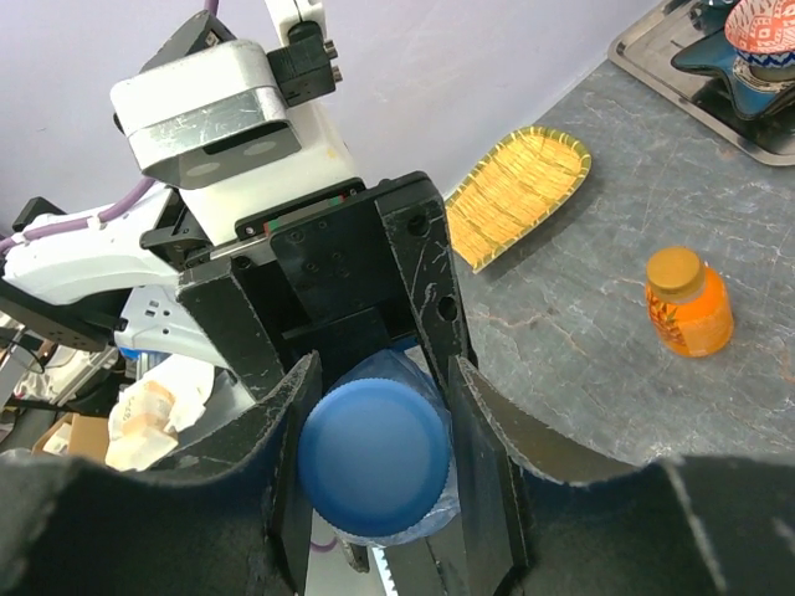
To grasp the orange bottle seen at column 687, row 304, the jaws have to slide right.
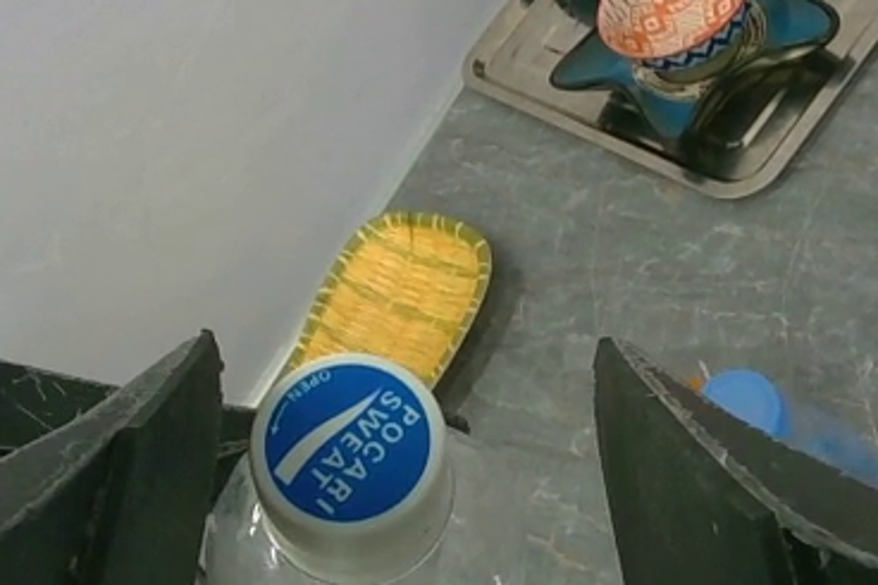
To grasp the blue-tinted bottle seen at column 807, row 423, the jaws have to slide right.
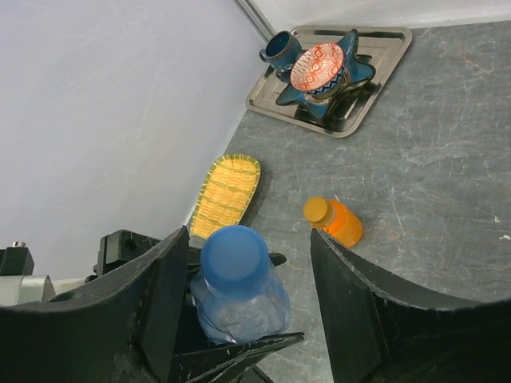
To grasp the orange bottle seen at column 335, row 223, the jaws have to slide right.
